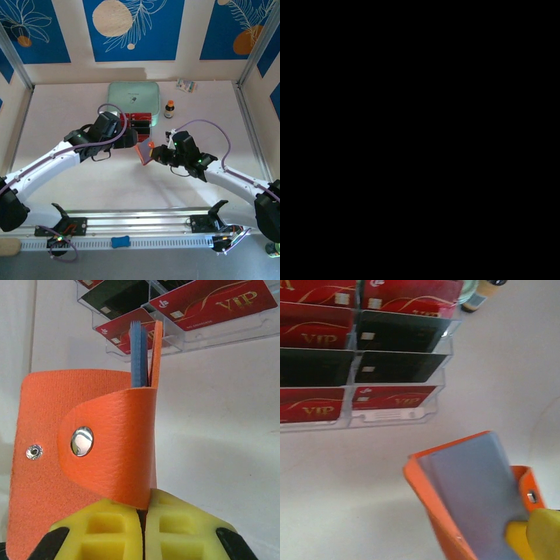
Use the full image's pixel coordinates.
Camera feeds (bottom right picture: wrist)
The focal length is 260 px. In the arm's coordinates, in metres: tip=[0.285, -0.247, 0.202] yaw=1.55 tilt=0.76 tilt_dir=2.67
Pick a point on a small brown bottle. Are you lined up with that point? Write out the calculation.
Small brown bottle: pixel (486, 283)
Spot straight below the gripper: (328, 499)
Error right in the image ≈ 0.170 m
Error up in the image ≈ 0.254 m
Image right, in the arm's axes = (cos(yaw), sin(yaw)) = (cos(1.55), sin(1.55)) = (0.021, 1.000)
Image up, in the arm's axes = (-sin(yaw), cos(yaw)) = (-1.000, 0.021)
Move = error right × image right + error up × image up = 0.170 × (0.021, 1.000) + 0.254 × (-1.000, 0.021) = (-0.250, 0.175) m
New position = tip + move = (0.285, -0.247) + (-0.250, 0.175) = (0.035, -0.072) m
Length of the move = √((-0.250)² + 0.175²) = 0.305 m
Lined up (within 0.02 m)? 0.305 ≥ 0.02, so no
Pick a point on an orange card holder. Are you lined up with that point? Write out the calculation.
Orange card holder: pixel (471, 500)
Spot straight below the gripper: (328, 499)
Error right in the image ≈ 0.089 m
Error up in the image ≈ 0.002 m
Image right, in the arm's axes = (cos(yaw), sin(yaw)) = (cos(1.55), sin(1.55)) = (0.021, 1.000)
Image up, in the arm's axes = (-sin(yaw), cos(yaw)) = (-1.000, 0.021)
Move = error right × image right + error up × image up = 0.089 × (0.021, 1.000) + 0.002 × (-1.000, 0.021) = (0.000, 0.089) m
New position = tip + move = (0.285, -0.247) + (0.000, 0.089) = (0.285, -0.158) m
Length of the move = √(0.000² + 0.089²) = 0.089 m
Lined up (within 0.02 m)? 0.089 ≥ 0.02, so no
